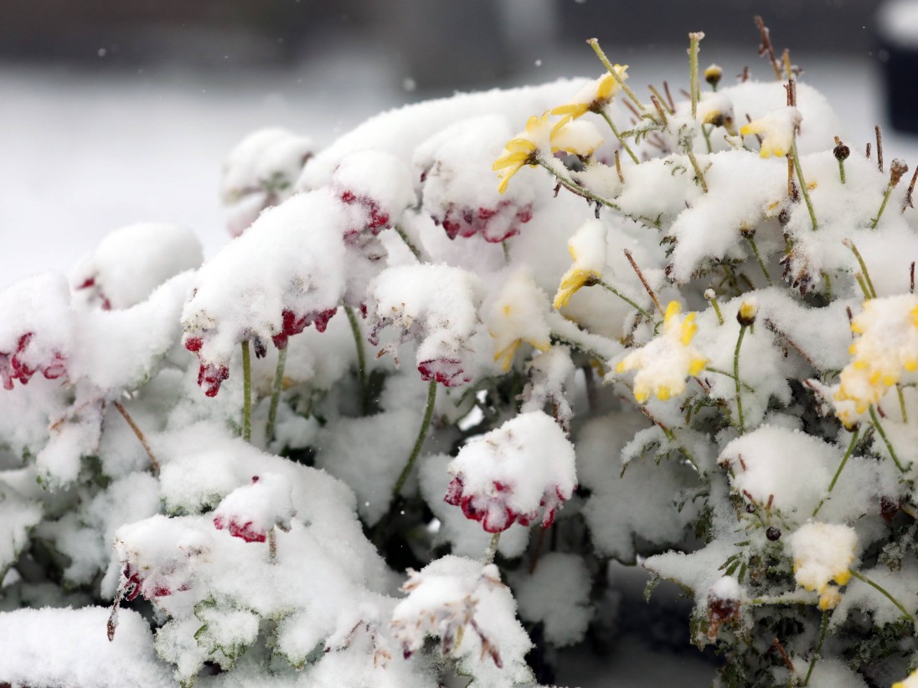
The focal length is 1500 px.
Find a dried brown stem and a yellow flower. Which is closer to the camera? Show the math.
Dried brown stem: at (139, 437), depth ≈ 53.5 cm
Yellow flower: at (544, 145), depth ≈ 47.9 cm
Compare the depths: 47.9 < 53.5
Closer: yellow flower
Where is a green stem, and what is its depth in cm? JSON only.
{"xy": [419, 439], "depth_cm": 54.3}
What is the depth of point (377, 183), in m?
0.501
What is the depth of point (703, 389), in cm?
48.0
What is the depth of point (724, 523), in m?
0.496
